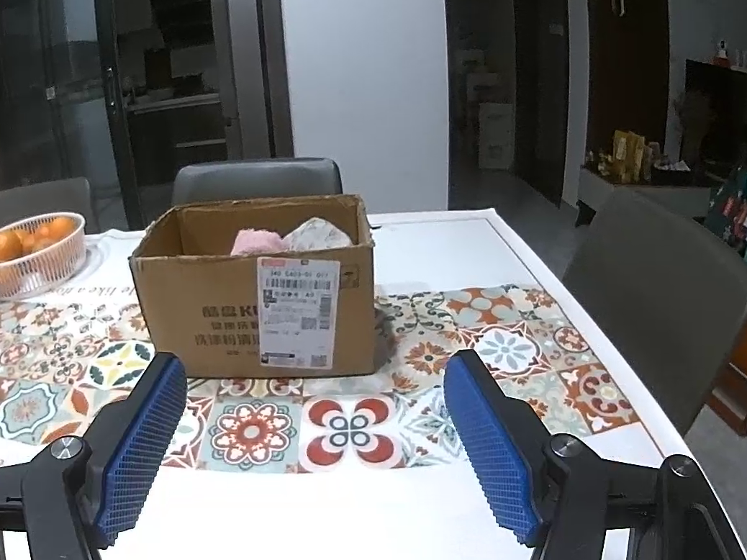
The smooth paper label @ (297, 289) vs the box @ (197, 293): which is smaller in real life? The smooth paper label.
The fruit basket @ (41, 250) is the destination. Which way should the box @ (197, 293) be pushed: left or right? Left.
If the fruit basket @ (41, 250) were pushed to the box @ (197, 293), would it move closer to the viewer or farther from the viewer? Closer.
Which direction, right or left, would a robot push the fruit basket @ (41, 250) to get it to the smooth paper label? Right.
